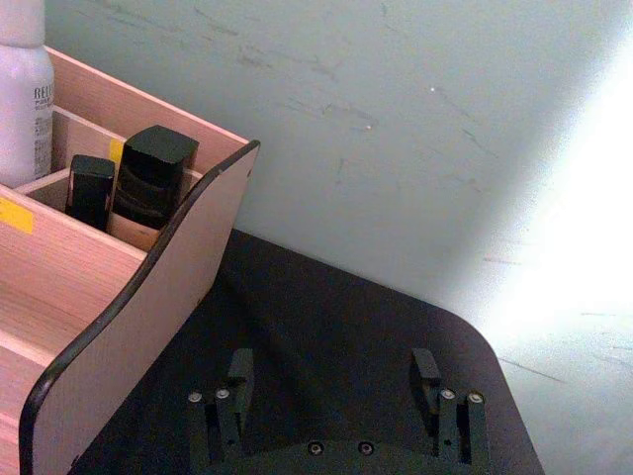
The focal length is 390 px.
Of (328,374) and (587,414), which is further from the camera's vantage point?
(587,414)

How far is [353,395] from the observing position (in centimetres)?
31.0

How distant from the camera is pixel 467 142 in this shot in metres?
0.357

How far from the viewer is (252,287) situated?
0.357m

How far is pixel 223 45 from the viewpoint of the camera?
335 mm

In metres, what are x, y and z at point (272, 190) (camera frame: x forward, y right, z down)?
(0.403, -0.043, -0.049)

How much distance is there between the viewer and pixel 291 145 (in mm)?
377

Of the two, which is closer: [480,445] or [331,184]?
[480,445]

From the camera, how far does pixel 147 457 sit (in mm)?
213

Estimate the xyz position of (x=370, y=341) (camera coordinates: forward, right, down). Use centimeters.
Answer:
(36.7, 5.3, 9.8)

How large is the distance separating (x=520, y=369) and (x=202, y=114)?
1.611 ft

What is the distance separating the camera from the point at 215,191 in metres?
0.217

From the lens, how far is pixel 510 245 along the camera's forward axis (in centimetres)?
40.9

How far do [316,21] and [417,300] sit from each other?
30.7 centimetres

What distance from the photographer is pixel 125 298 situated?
0.541ft

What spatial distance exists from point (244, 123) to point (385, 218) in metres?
0.170

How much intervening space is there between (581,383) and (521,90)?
399 mm

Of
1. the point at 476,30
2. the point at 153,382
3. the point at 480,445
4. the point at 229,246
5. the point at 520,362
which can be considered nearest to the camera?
the point at 480,445

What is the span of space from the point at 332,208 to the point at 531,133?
0.196m

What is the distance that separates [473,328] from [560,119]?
0.238 metres

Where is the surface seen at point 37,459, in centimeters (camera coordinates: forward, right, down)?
(15.2, -10.9, 8.7)

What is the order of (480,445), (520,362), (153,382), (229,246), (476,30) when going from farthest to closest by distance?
(520,362) > (229,246) > (476,30) > (153,382) > (480,445)
